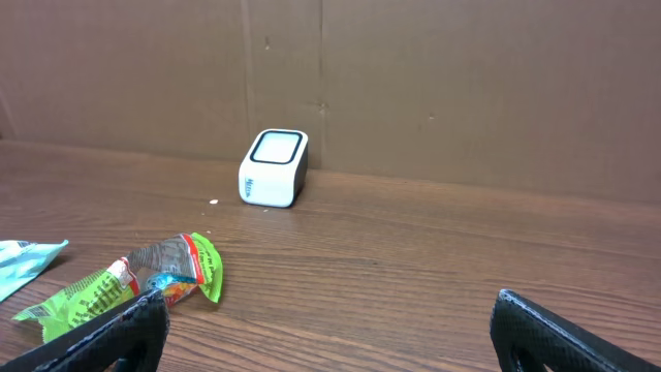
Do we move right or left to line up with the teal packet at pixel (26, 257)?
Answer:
left
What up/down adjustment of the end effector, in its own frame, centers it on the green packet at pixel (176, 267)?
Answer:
5.6 inches down
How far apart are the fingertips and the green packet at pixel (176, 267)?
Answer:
11.2 inches
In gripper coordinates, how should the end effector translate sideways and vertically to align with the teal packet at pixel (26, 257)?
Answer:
13.2 inches left, 6.1 inches down
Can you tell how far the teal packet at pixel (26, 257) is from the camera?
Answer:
14.5 inches
